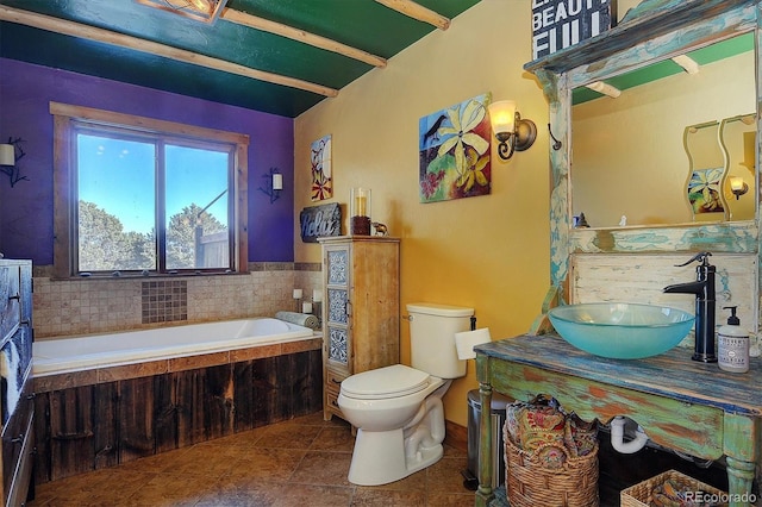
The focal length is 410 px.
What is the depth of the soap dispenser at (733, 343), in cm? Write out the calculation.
Edge pixels: (733, 305), (733, 373)
Real span ≈ 18.9 cm
Span in pixels = 373 − 305 = 68 px
Depth = focal length × real span ÷ span in pixels = 410 × 18.9 ÷ 68 = 114.0 cm
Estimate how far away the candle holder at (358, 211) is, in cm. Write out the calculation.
Edge pixels: (360, 187), (359, 235)
Real span ≈ 33.8 cm
Span in pixels = √((360 − 359)² + (235 − 187)²) = 48 px
Depth = focal length × real span ÷ span in pixels = 410 × 33.8 ÷ 48 = 288.7 cm
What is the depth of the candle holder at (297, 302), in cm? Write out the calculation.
Edge pixels: (298, 288), (296, 312)
Real span ≈ 22.7 cm
Span in pixels = √((298 − 296)² + (312 − 288)²) = 24 px
Depth = focal length × real span ÷ span in pixels = 410 × 22.7 ÷ 24 = 387.8 cm
